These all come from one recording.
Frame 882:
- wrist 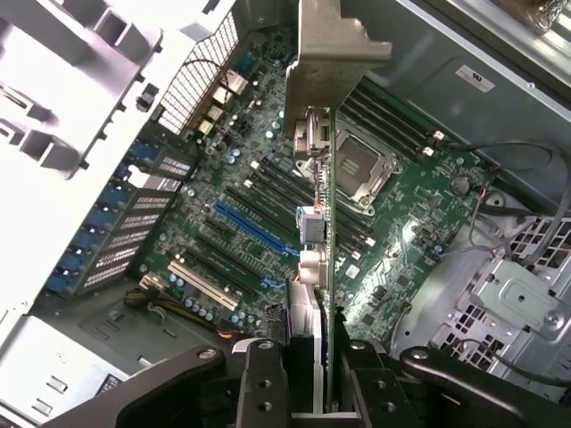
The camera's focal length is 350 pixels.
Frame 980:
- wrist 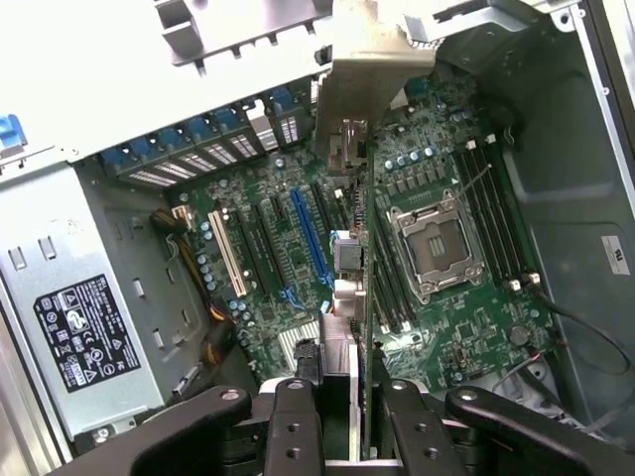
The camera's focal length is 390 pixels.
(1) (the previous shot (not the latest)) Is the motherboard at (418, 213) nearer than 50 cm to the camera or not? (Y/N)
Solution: Y.
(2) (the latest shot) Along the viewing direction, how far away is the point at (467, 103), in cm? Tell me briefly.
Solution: The point at (467, 103) sits about 38.7 cm away.
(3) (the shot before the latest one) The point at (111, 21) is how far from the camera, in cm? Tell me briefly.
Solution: That's 36.2 cm.
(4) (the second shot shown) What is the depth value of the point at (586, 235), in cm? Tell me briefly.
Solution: Depth: 31.1 cm.
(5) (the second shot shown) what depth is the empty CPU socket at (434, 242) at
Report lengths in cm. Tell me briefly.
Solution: It's about 39.1 cm away.
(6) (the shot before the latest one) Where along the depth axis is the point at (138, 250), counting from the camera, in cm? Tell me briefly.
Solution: Roughly 38.6 cm.
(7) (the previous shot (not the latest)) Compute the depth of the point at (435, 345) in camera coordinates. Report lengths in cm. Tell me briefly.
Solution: Looks like 41.0 cm.
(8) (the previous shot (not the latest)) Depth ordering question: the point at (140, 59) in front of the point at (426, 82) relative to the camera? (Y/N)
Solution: N.
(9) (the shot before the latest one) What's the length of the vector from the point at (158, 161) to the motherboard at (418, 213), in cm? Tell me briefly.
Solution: I get 27.7 cm.
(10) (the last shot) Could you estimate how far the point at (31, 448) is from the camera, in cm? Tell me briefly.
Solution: About 41.9 cm.
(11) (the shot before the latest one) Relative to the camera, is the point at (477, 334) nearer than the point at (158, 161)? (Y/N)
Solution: N.
